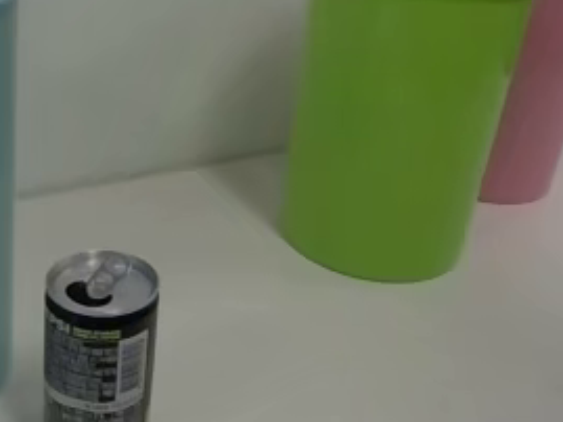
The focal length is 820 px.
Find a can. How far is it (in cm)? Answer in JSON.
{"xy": [99, 322], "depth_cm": 36.3}
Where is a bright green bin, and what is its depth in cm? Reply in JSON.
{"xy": [402, 84], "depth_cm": 54.4}
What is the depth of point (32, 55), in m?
0.610
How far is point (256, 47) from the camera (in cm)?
72.0
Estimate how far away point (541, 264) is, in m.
0.668
